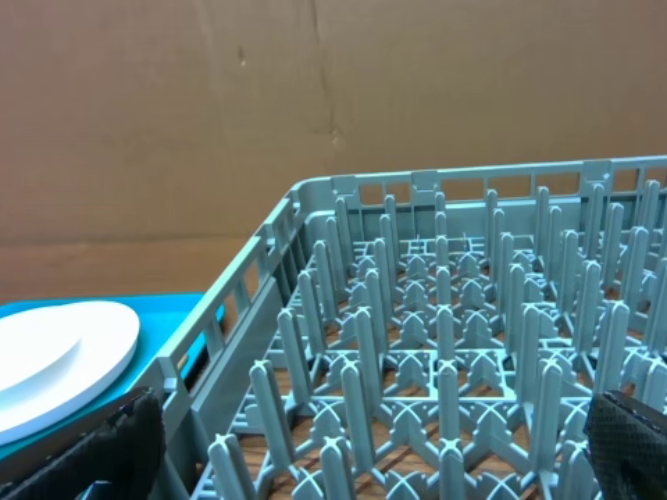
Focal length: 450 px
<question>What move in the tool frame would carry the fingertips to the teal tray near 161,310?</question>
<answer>left 22.8 cm / down 18.7 cm / forward 33.2 cm</answer>
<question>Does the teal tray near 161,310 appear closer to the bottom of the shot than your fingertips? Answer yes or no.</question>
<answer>no</answer>
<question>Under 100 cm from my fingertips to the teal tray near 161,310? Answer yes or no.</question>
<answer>yes</answer>
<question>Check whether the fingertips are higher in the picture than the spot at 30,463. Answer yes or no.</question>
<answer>yes</answer>
